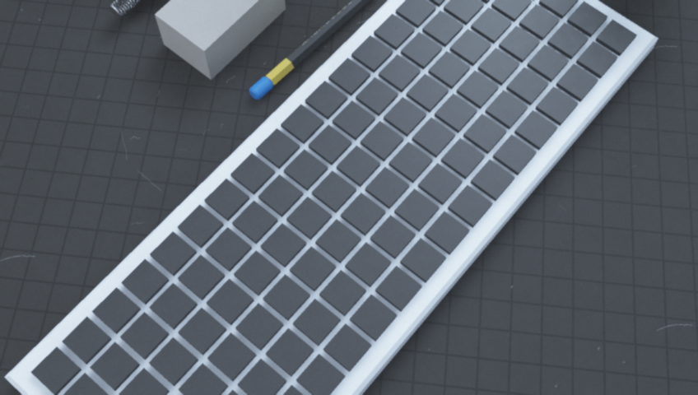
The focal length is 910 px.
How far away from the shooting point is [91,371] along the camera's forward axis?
41.8 cm

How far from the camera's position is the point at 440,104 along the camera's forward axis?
480 millimetres

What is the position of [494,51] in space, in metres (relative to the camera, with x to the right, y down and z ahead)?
(0.079, -0.079, 0.491)

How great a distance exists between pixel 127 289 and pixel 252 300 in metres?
0.060

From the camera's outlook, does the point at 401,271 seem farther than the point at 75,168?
No

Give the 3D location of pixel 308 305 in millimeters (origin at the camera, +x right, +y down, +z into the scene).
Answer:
(-19, 52, 433)

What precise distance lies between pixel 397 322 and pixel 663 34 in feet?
0.769

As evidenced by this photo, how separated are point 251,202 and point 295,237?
31 millimetres

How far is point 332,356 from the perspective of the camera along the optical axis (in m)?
0.420

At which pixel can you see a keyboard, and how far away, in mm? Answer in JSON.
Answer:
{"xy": [347, 206], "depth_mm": 451}

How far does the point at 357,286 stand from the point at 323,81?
0.381 feet

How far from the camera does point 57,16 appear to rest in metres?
0.519

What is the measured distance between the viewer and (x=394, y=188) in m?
0.456

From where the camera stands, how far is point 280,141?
467mm

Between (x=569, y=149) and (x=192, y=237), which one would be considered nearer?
(x=192, y=237)

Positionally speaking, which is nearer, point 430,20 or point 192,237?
point 192,237

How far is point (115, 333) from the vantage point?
0.426 metres

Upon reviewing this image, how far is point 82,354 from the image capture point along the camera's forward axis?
16.49 inches
